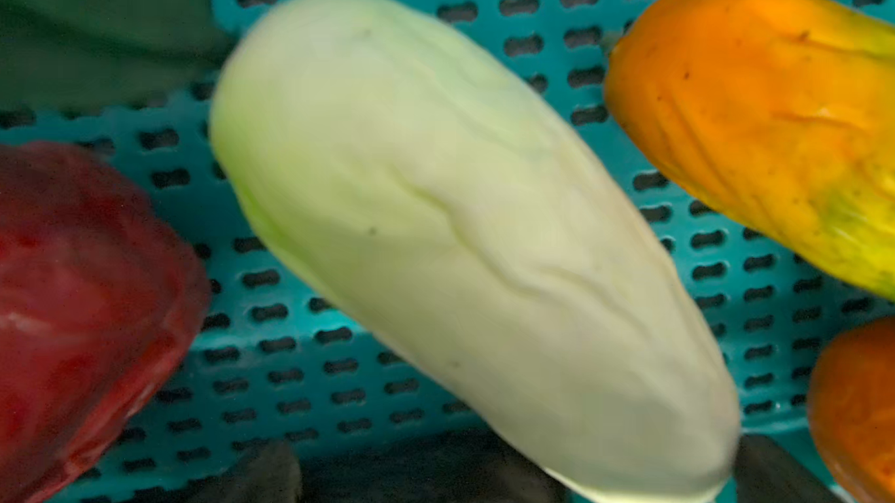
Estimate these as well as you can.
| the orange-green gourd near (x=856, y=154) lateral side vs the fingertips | Right. |
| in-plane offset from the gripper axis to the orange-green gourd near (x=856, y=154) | Right 6.0 cm and up 6.3 cm. |
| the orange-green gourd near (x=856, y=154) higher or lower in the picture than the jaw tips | Higher. |
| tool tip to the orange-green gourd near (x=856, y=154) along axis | 0.9 cm. |
